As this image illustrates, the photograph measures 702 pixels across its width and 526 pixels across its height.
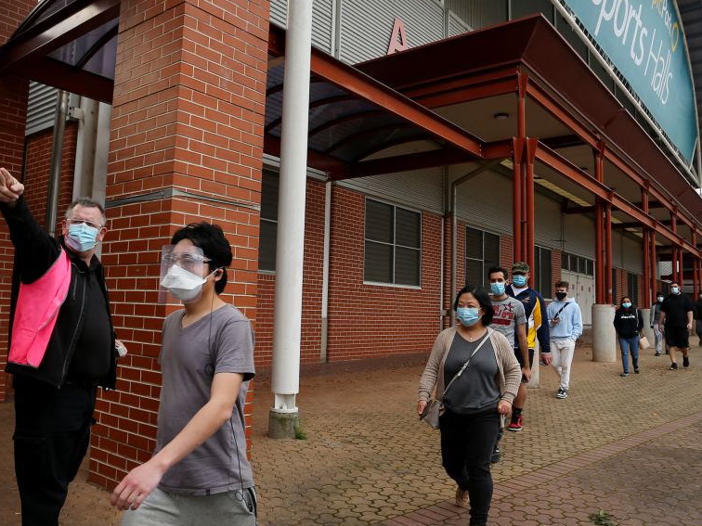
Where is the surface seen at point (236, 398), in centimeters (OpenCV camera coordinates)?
(-38, 45, 190)

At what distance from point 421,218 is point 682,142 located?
20011mm

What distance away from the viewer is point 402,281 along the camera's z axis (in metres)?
12.6

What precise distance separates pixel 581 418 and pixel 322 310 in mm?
4756

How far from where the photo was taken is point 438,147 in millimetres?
13258

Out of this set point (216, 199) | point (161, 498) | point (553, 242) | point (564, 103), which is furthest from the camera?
point (553, 242)

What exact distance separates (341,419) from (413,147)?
7827mm

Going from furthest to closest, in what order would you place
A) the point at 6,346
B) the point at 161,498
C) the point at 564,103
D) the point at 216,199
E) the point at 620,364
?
the point at 620,364 → the point at 564,103 → the point at 6,346 → the point at 216,199 → the point at 161,498

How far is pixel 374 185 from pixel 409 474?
7.64 metres

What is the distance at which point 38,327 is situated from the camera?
7.91ft

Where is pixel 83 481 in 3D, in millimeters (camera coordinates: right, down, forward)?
(-1998, 1635, 4226)

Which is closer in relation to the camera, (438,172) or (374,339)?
(374,339)

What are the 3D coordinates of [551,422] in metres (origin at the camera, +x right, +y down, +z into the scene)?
(2.43, 1.95, 6.98)

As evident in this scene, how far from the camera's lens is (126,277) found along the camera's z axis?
13.9ft

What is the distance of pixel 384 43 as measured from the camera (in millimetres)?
12374

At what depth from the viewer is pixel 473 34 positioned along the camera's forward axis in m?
9.01

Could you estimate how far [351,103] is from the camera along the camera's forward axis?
823 cm

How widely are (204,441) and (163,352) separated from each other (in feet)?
1.39

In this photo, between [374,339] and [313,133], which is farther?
[374,339]

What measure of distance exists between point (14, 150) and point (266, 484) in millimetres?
5305

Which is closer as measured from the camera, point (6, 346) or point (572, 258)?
point (6, 346)

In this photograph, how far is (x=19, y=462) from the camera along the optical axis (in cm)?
250

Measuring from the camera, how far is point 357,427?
6.37 meters
